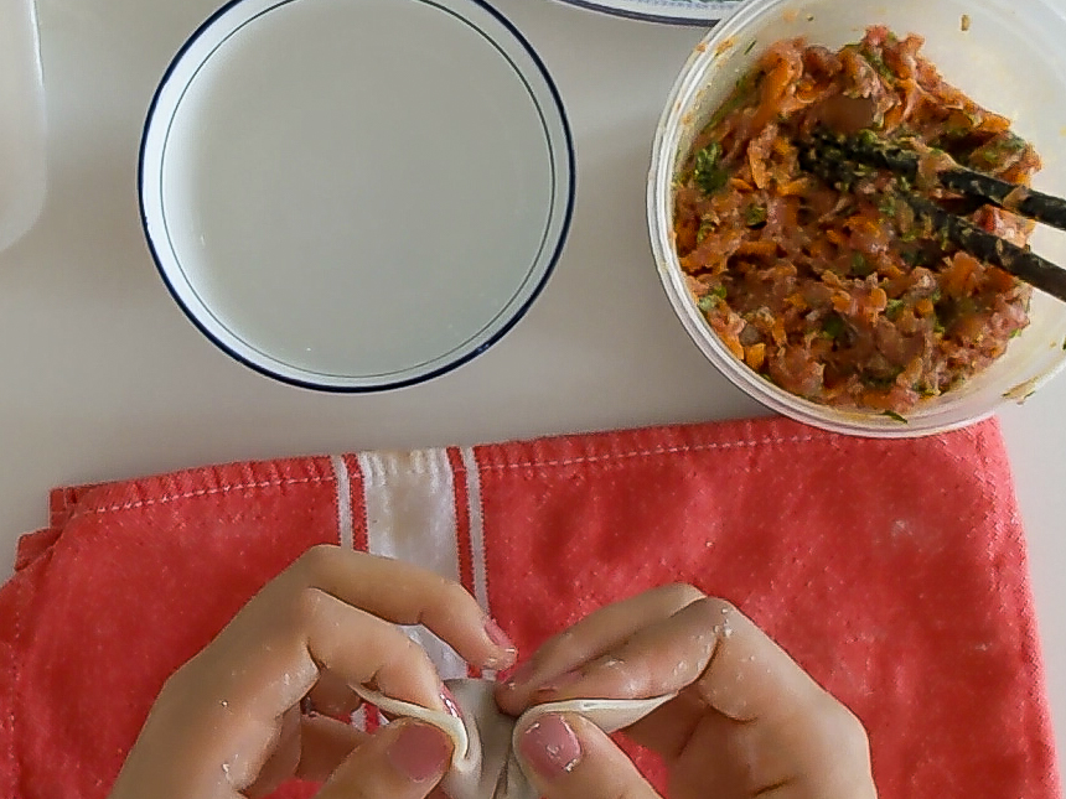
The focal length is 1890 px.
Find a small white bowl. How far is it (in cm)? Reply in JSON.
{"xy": [969, 60], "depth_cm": 54.9}
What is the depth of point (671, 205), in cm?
52.7
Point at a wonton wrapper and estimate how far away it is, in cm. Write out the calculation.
Pixel: (495, 740)
Edges: (366, 700), (669, 696)
Size in pixels = sqrt((669 - 366)^2 + (700 - 696)^2) = 303 px
Physical size ≈ 7.8 cm
Distance = focal length * physical size / size in pixels = 1890 * 7.8 / 303 = 48.7 cm
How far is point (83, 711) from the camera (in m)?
0.558
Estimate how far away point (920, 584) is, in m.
0.560
